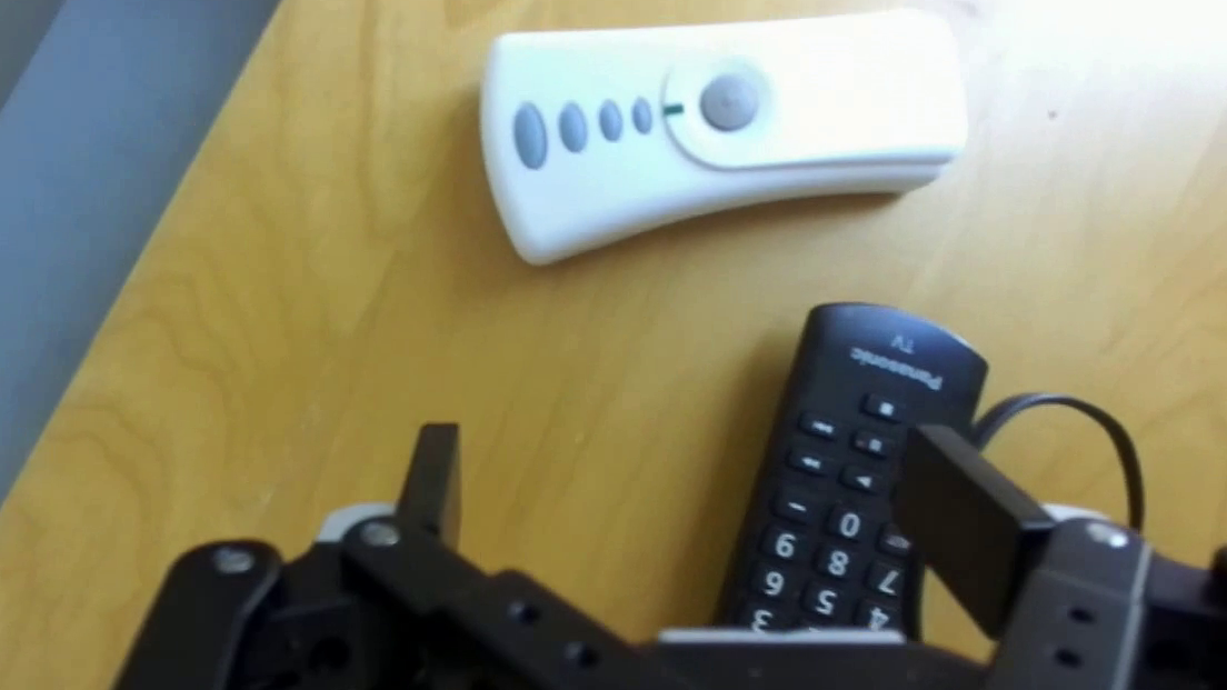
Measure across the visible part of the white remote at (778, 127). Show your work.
Actual span ≈ 13.0 cm
Edges: (484, 152), (965, 112)
Span in the image = √((965 − 484)² + (152 − 112)²) = 483 px
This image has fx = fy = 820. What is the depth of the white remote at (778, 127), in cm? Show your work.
Depth = focal length × actual span ÷ span in the image = 820 × 13.0 ÷ 483 = 22.1 cm
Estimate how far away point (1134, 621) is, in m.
0.09
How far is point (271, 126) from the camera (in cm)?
24.3
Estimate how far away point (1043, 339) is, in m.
0.24
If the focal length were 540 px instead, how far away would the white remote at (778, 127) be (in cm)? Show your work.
Depth = focal length × actual span ÷ span in the image = 540 × 13.0 ÷ 483 = 14.5 cm
